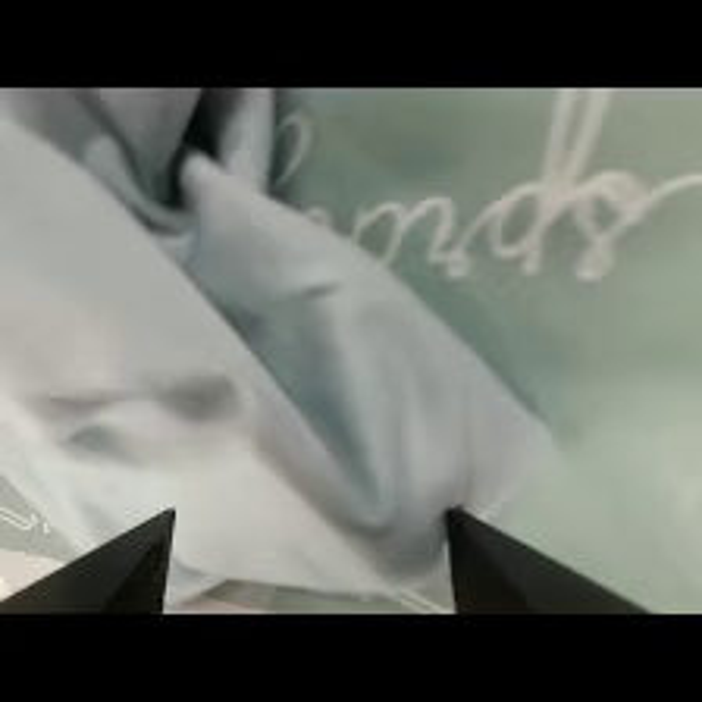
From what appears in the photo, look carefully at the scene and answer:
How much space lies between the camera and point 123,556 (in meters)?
0.160

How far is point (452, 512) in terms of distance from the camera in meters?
0.194

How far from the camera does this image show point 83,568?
15.1 centimetres
